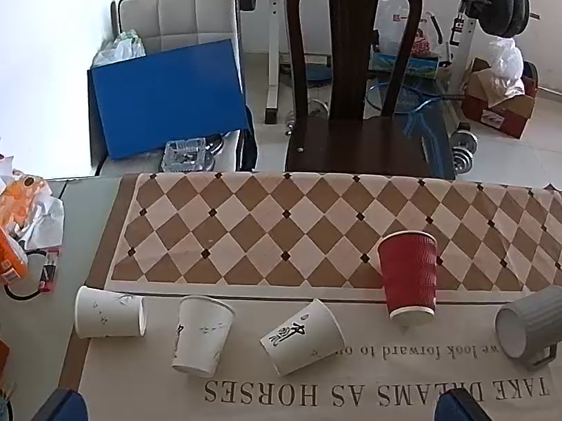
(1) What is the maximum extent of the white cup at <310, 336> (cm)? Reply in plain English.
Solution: It's about 9.0 centimeters long.
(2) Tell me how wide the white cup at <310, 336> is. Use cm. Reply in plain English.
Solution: Just about 6.2 centimeters.
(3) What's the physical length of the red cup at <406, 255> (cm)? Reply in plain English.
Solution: around 12.6 centimeters
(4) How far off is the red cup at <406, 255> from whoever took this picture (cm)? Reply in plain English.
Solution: The red cup at <406, 255> sits about 54.7 centimeters away.
